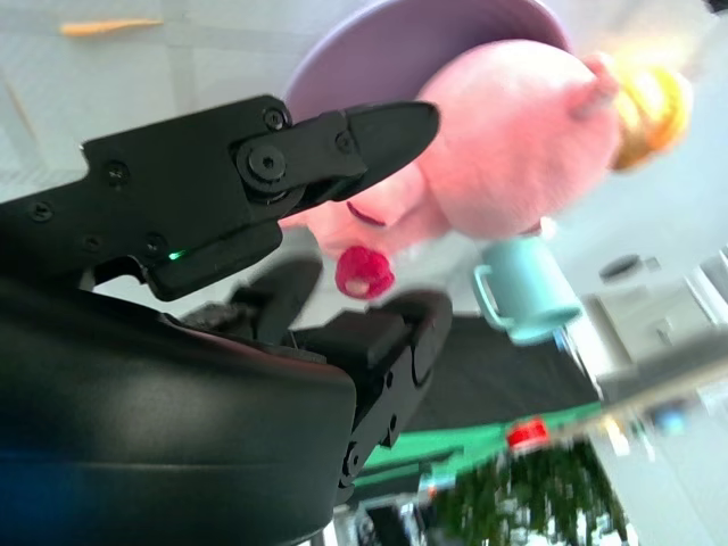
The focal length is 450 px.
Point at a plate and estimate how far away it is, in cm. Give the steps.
Position in the image: (375, 39)
Edges: (299, 67), (555, 20)
Size in the image = sqrt((555 - 299)^2 + (67 - 20)^2) = 260 px
Real size ≈ 13.7 cm
Depth = focal length * real size / size in the image = 450 * 13.7 / 260 = 23.7 cm
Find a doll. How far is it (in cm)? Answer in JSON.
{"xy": [512, 149], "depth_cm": 21.7}
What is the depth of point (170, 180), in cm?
7.1
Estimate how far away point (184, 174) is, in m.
0.07
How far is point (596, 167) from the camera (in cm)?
22.1
